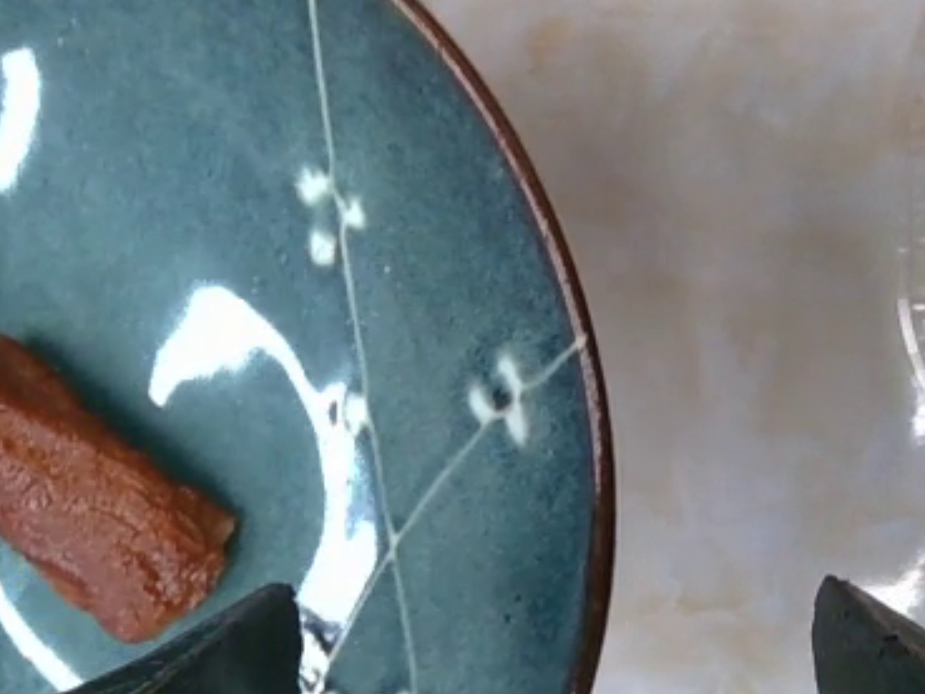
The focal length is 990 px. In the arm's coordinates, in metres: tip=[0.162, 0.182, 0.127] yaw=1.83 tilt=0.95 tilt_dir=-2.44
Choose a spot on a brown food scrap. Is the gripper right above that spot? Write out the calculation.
Brown food scrap: at (129, 546)
Spot straight below the gripper: (563, 601)
Offset right in the picture ≈ -0.091 m
Offset up in the picture ≈ 0.003 m
Picture right, in the arm's axes = (cos(yaw), sin(yaw)) = (cos(1.83), sin(1.83)) = (-0.256, 0.967)
Picture up, in the arm's axes = (-sin(yaw), cos(yaw)) = (-0.967, -0.256)
Move = offset right × picture right + offset up × picture up = -0.091 × (-0.256, 0.967) + 0.003 × (-0.967, -0.256) = (0.020, -0.089) m
Target = tip + move = (0.162, 0.182) + (0.020, -0.089) = (0.182, 0.093) m
Distance to move = √(0.020² + (-0.089)²) = 0.091 m
Lined up (within 0.02 m)? 0.091 ≥ 0.02, so no
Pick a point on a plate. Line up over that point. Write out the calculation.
Plate: at (119, 119)
Spot straight below the gripper: (563, 601)
Offset right in the picture ≈ -0.086 m
Offset up in the picture ≈ 0.082 m
Picture right, in the arm's axes = (cos(yaw), sin(yaw)) = (cos(1.83), sin(1.83)) = (-0.256, 0.967)
Picture up, in the arm's axes = (-sin(yaw), cos(yaw)) = (-0.967, -0.256)
Move = offset right × picture right + offset up × picture up = -0.086 × (-0.256, 0.967) + 0.082 × (-0.967, -0.256) = (-0.057, -0.104) m
Target = tip + move = (0.162, 0.182) + (-0.057, -0.104) = (0.105, 0.078) m
Distance to move = √((-0.057)² + (-0.104)²) = 0.119 m
Lined up to begin with (within 0.02 m)? 0.119 ≥ 0.02, so no
